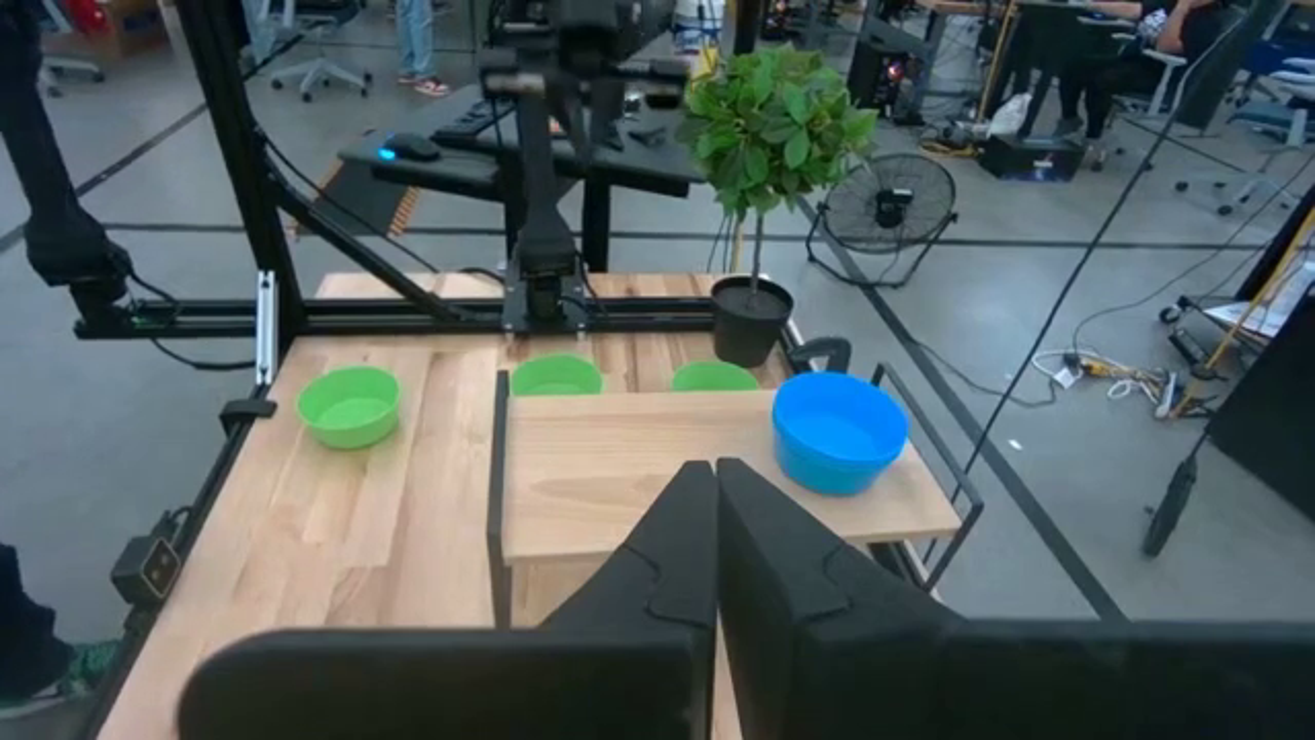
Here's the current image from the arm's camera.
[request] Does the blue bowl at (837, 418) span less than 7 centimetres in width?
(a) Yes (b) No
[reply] b
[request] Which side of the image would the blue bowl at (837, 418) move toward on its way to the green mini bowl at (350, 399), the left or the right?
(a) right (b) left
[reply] b
